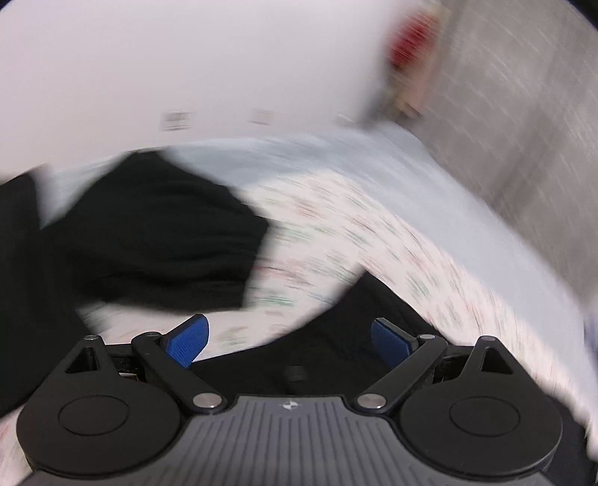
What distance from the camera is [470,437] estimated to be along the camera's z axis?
0.041 metres

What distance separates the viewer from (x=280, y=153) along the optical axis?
1.884 feet

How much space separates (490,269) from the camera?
1.837 feet

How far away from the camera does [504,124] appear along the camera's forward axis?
4.657ft

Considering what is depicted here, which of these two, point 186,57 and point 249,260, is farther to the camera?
point 186,57

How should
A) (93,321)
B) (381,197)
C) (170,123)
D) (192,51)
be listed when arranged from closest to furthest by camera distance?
(93,321) → (381,197) → (192,51) → (170,123)

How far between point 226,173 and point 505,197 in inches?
82.75

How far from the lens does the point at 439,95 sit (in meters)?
1.681

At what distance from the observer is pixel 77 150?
0.725m

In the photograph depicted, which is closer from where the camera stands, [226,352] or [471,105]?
[226,352]

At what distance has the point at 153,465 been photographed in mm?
36

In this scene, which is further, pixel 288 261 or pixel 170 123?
pixel 170 123

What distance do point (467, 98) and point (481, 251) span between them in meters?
1.725

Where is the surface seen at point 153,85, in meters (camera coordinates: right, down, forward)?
(-0.532, -0.640, 0.796)

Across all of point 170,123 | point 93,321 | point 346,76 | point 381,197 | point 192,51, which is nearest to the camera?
point 93,321

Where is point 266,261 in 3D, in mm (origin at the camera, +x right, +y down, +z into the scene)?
(-33, 9, 332)

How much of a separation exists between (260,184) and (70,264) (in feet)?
1.065

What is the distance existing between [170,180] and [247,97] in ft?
3.628

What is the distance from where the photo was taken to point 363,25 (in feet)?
4.100

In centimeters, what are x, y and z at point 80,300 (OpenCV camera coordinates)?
(-18.8, 4.0, 18.6)

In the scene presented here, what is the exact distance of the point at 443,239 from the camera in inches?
21.98

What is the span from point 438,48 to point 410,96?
0.513m

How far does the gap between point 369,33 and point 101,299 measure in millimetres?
2023
